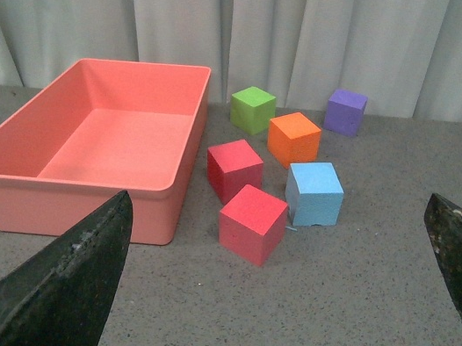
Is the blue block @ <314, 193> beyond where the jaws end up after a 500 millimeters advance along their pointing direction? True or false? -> false
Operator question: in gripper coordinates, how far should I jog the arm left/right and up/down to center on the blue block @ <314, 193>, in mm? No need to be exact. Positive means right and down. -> [78, 206]
